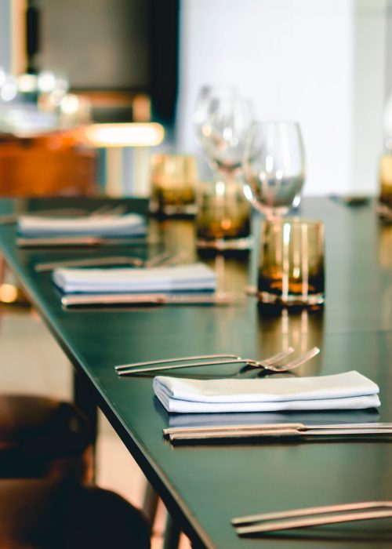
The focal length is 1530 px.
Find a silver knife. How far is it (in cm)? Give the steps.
Location: (146, 299)
Edge pixels: (61, 300), (234, 299)
Apparent span = sqrt((234 - 61)**2 + (300 - 299)**2) = 173 px
True span ~ 21.7 cm
Depth = focal length * true span / apparent span = 1530 * 21.7 / 173 = 191.9 cm
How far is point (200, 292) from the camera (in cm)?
198.6
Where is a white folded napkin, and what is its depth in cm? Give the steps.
Location: (267, 393)
Edge pixels: (156, 394), (377, 391)
Apparent span = sqrt((377 - 156)**2 + (394 - 391)**2) = 221 px
True span ~ 20.9 cm
Depth = focal length * true span / apparent span = 1530 * 20.9 / 221 = 144.7 cm
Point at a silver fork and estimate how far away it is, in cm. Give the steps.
Location: (227, 359)
Edge pixels: (114, 369), (318, 351)
Apparent span = sqrt((318 - 114)**2 + (369 - 351)**2) = 205 px
True span ~ 21.3 cm
Depth = focal length * true span / apparent span = 1530 * 21.3 / 205 = 159.0 cm
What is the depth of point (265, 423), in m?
1.418
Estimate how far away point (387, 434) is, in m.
1.409
